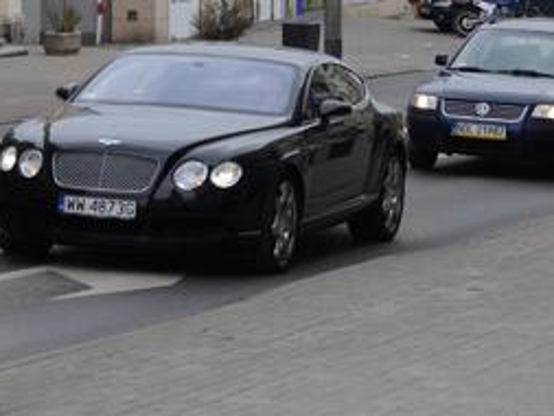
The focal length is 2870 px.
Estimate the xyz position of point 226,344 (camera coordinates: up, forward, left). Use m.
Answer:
(-0.68, 14.25, 0.25)

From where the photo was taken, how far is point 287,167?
730 inches

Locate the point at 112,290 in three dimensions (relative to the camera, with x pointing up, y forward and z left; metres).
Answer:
(-0.50, 17.32, 0.99)

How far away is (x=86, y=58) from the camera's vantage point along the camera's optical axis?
1916 inches

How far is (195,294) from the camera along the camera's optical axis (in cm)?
1744

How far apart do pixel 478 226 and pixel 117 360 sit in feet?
30.1

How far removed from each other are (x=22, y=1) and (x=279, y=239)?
36.9 m

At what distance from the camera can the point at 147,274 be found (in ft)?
59.8

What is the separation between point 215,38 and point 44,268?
34832 mm

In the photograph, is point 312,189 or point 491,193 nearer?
point 312,189

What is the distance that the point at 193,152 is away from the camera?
17849 millimetres

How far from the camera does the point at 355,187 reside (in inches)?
790

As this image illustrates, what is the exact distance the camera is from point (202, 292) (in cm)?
1755

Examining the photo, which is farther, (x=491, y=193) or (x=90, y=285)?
(x=491, y=193)

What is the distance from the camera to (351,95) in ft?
67.1

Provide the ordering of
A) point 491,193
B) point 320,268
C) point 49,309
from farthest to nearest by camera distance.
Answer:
point 491,193 → point 320,268 → point 49,309

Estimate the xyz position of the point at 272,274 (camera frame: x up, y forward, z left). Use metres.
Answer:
(-0.43, 18.47, 0.03)

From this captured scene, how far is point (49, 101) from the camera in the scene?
123 feet

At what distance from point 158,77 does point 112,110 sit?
824mm

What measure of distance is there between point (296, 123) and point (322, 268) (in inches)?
39.3

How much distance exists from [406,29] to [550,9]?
342 centimetres

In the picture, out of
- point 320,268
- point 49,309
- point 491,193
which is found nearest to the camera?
point 49,309
